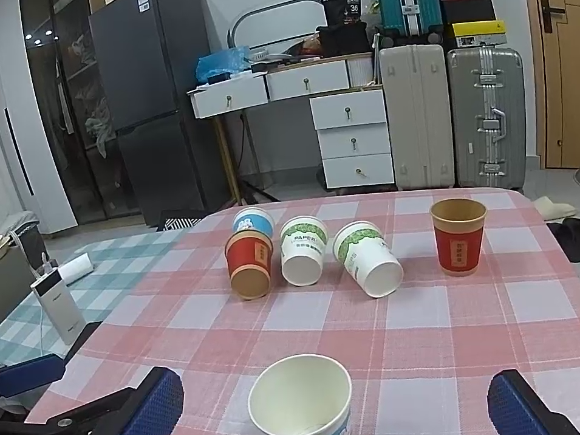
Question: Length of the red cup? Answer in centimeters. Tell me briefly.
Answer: 10.2cm end to end.

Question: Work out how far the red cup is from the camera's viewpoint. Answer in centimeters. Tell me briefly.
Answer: 48.4cm.

